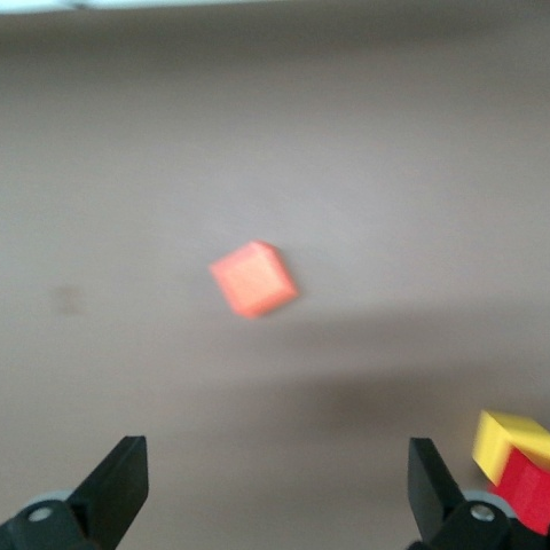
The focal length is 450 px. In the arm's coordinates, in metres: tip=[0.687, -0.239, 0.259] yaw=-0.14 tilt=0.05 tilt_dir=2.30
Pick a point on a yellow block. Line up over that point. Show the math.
Yellow block: at (501, 430)
Going straight down, the gripper lands at: (308, 329)
Offset right in the picture ≈ 0.174 m
Offset up in the picture ≈ -0.089 m
Picture right, in the arm's axes = (cos(yaw), sin(yaw)) = (cos(-0.14), sin(-0.14)) = (0.990, -0.140)
Picture up, in the arm's axes = (-sin(yaw), cos(yaw)) = (0.140, 0.990)
Move = offset right × picture right + offset up × picture up = 0.174 × (0.990, -0.140) + (-0.089) × (0.140, 0.990) = (0.160, -0.112) m
Target = tip + move = (0.687, -0.239) + (0.160, -0.112) = (0.847, -0.351) m
Length of the move = √(0.160² + (-0.112)²) = 0.195 m
Already lined up (within 0.02 m)? 0.195 ≥ 0.02, so no
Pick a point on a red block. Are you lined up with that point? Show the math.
Red block: at (541, 489)
Going straight down, the gripper lands at: (308, 329)
Offset right in the picture ≈ 0.178 m
Offset up in the picture ≈ -0.108 m
Picture right, in the arm's axes = (cos(yaw), sin(yaw)) = (cos(-0.14), sin(-0.14)) = (0.990, -0.140)
Picture up, in the arm's axes = (-sin(yaw), cos(yaw)) = (0.140, 0.990)
Move = offset right × picture right + offset up × picture up = 0.178 × (0.990, -0.140) + (-0.108) × (0.140, 0.990) = (0.161, -0.132) m
Target = tip + move = (0.687, -0.239) + (0.161, -0.132) = (0.848, -0.371) m
Length of the move = √(0.161² + (-0.132)²) = 0.208 m
Lined up (within 0.02 m)? 0.208 ≥ 0.02, so no
